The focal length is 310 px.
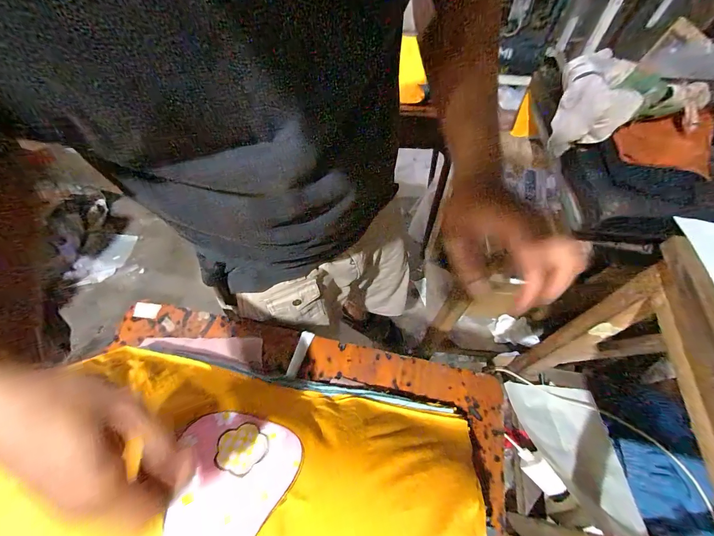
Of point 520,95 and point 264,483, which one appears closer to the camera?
point 264,483

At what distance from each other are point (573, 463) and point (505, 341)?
1.918ft

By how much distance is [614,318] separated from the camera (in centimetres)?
38.2

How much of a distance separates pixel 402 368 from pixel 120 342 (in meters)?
0.441

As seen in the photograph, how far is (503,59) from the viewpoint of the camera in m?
0.704

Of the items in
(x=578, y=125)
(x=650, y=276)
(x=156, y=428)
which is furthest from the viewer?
(x=578, y=125)

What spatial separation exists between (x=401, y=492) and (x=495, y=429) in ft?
0.667

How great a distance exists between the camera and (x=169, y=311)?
0.508 metres

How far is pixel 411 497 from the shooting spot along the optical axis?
0.284m

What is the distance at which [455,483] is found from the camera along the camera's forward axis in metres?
0.290

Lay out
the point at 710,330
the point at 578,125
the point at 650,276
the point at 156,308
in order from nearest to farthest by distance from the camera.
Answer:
the point at 710,330, the point at 650,276, the point at 578,125, the point at 156,308

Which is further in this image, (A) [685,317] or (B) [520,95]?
(B) [520,95]

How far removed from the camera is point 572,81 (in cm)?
48.8

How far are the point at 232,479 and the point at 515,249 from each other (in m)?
0.339

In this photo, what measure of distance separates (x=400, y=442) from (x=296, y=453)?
0.113m

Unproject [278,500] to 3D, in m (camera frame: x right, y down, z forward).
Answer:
(-0.070, 0.207, 0.274)

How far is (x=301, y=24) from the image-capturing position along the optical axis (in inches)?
11.43

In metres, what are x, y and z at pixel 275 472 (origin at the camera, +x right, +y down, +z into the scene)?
(-0.077, 0.192, 0.290)

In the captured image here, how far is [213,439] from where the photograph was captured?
310 millimetres

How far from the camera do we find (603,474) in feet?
1.564

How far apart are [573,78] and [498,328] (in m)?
0.787

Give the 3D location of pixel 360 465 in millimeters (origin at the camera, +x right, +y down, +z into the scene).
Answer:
(4, 197, 305)

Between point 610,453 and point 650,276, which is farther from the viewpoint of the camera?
point 610,453
